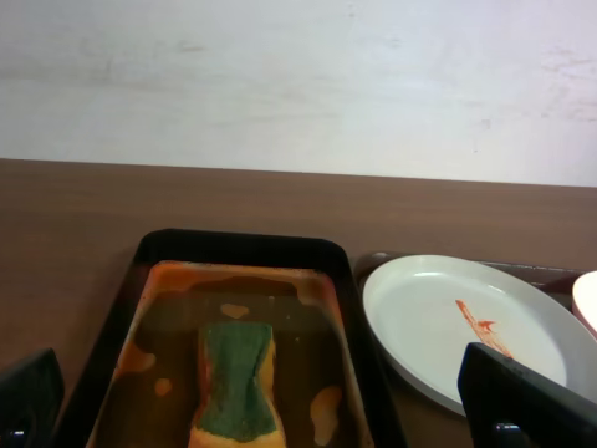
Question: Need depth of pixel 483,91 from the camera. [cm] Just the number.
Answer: 63.6

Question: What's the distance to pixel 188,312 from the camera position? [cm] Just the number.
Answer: 33.4

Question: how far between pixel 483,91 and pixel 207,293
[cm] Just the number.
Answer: 52.7

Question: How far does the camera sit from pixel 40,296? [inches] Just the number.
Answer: 13.0

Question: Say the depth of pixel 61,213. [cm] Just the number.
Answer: 44.9

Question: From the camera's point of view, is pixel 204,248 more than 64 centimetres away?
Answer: no

